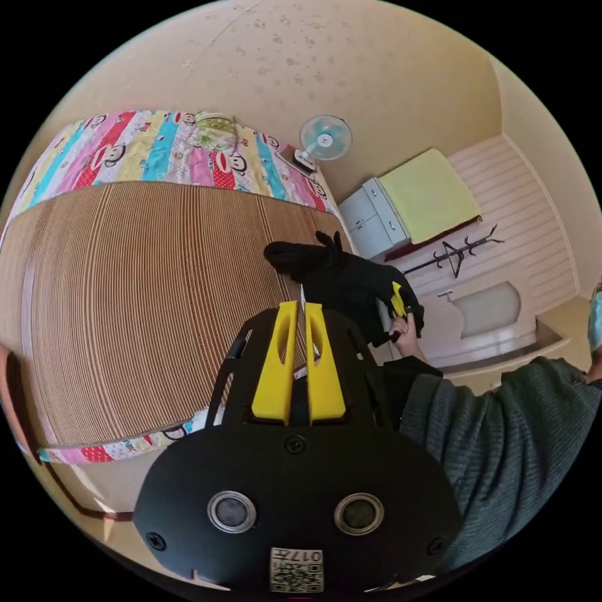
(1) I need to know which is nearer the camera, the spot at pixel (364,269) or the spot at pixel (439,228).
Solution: spot at pixel (364,269)
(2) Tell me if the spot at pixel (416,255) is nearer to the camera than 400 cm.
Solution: Yep
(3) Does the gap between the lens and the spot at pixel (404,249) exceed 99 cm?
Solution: Yep
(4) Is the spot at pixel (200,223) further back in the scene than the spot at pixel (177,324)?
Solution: Yep
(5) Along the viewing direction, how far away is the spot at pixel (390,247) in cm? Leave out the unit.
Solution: 199
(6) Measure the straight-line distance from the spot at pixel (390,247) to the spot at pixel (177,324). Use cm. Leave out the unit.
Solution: 227
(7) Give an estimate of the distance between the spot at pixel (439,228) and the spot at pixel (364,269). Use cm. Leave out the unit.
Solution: 175
